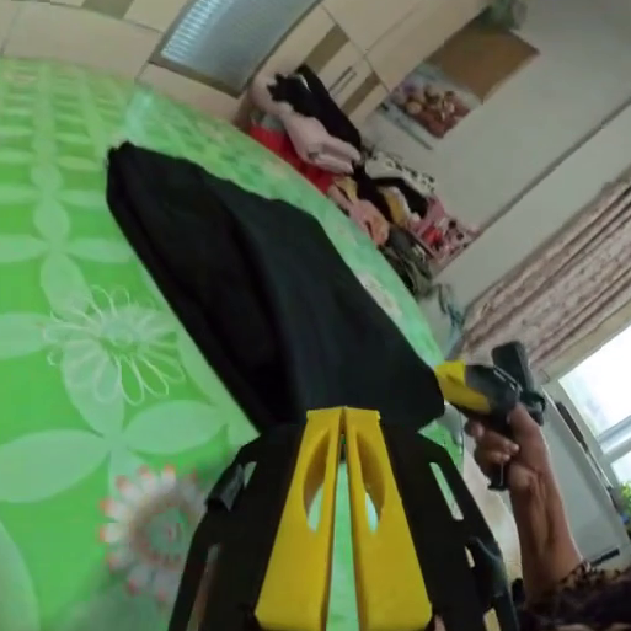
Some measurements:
Question: For this photo, is point [262, 112] or point [338, 180] closer to the camera?
1. point [338, 180] 2. point [262, 112]
Answer: 2.

Question: I want to know how far point [304, 306] is from the camera.
1. 31.1cm 2. 17.1cm
Answer: 1.

Question: What distance separates point [97, 363] from the camera?
1. 18.3cm 2. 57.0cm 3. 10.4cm 4. 32.3cm
Answer: 1.

Question: What distance is point [276, 627] from the camera at?
1. 2.2cm 2. 4.6cm
Answer: 2.

Question: what depth is point [97, 287] at
1. 34.4cm 2. 22.5cm
Answer: 2.

Question: For the log: distance between point [262, 112] and point [338, 180]?
1. 28.7cm 2. 63.2cm 3. 13.1cm
Answer: 2.

Question: How far into the scene is point [522, 325], counting from the camera?
1. 392.2cm 2. 850.3cm 3. 180.9cm 4. 1843.4cm
Answer: 3.

Question: I'm wondering how far point [522, 325] is from point [304, 306].
1. 122.3cm 2. 301.1cm 3. 191.9cm
Answer: 3.

